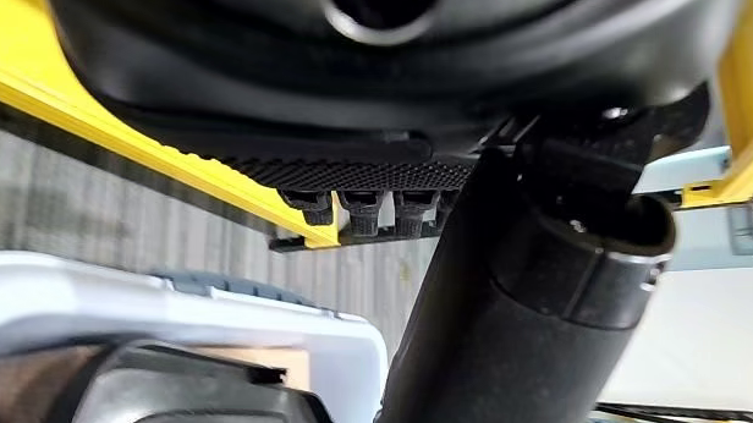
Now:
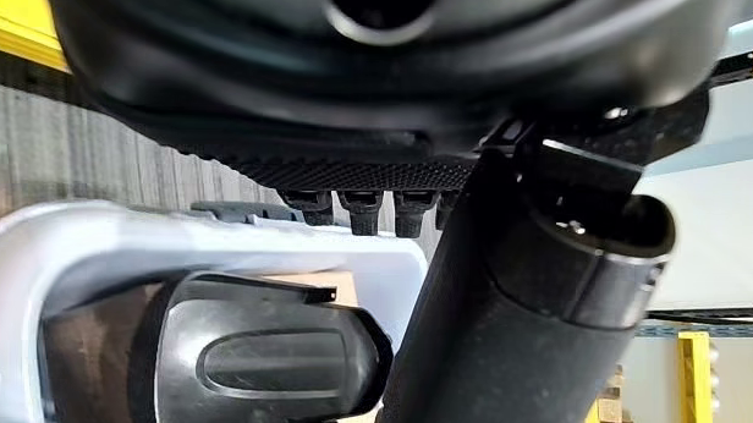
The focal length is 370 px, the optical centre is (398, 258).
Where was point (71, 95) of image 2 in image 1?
[43, 134]
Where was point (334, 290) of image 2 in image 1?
[284, 371]
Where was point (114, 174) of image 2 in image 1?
[69, 216]
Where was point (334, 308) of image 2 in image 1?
[282, 391]
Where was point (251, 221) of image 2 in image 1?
[208, 293]
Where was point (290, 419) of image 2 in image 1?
out of view
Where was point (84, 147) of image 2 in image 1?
[44, 185]
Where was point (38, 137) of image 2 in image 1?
out of view
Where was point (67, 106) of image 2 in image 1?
[36, 144]
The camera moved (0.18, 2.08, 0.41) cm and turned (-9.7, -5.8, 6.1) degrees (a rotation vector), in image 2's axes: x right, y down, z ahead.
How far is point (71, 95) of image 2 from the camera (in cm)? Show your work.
Same point in image 1: (43, 134)
Lens distortion: small
Corrected for the turn = (43, 134) rotated by (9.7, 5.8, -6.1) degrees = (76, 111)
Shift in y = 111 − 95 = 16 px
Pixels from centre = 111 − 258 = -147 px
Depth = (focal length × move down − pixels from centre × move ahead) / shift = (370 × 2.08 − (-147) × 0.41) / 16 = (769.6 − (-60.27)) / 16 = 829.87 / 16 = 51.9 cm
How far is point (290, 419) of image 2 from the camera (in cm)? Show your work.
Same point in image 1: out of view, so can't triangulate
Depth ≈ 31.9 cm
